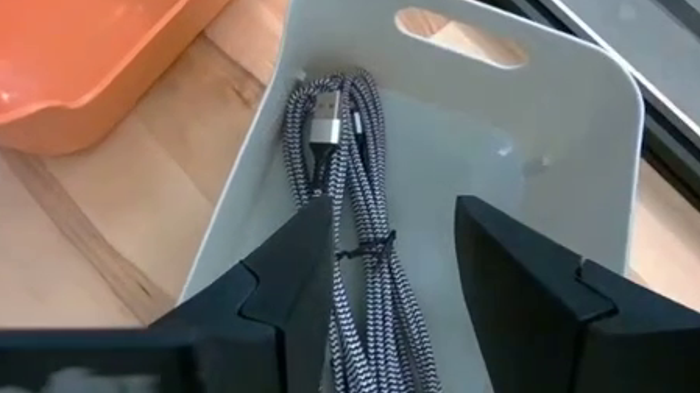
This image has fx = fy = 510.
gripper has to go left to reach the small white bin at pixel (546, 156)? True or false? False
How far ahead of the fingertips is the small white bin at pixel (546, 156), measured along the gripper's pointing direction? Approx. 12.5 centimetres
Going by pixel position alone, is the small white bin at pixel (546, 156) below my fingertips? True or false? False
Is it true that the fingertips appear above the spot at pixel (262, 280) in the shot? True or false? True
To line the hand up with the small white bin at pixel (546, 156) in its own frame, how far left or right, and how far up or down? 7.8 centimetres to the right, 3.6 centimetres down
